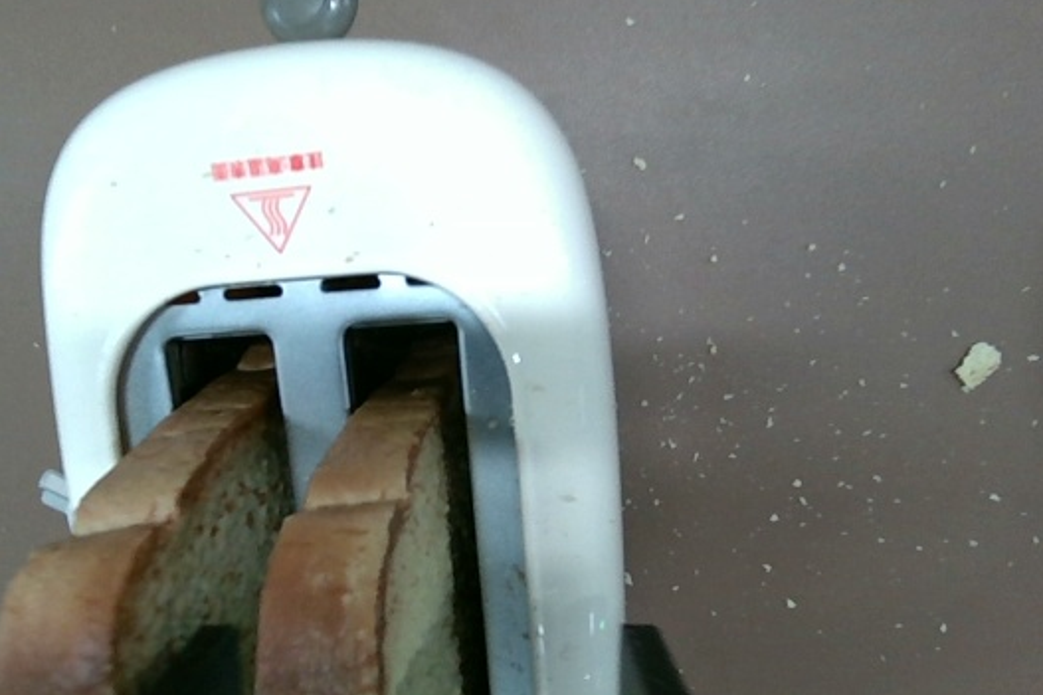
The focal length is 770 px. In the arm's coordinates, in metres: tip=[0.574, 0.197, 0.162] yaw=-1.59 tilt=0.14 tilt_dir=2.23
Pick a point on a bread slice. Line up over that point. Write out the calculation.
Bread slice: pixel (365, 610)
Going straight down, the gripper lands at: (431, 650)
Offset right in the picture ≈ -0.003 m
Offset up in the picture ≈ 0.031 m
Picture right, in the arm's axes = (cos(yaw), sin(yaw)) = (cos(-1.59), sin(-1.59)) = (-0.019, -1.000)
Picture up, in the arm's axes = (-sin(yaw), cos(yaw)) = (1.000, -0.019)
Move = offset right × picture right + offset up × picture up = -0.003 × (-0.019, -1.000) + 0.031 × (1.000, -0.019) = (0.031, 0.002) m
Goal = tip + move = (0.574, 0.197) + (0.031, 0.002) = (0.605, 0.199) m
Distance to move = √(0.031² + 0.002²) = 0.031 m
Lined up before the move (within 0.02 m)? 0.031 ≥ 0.02, so no
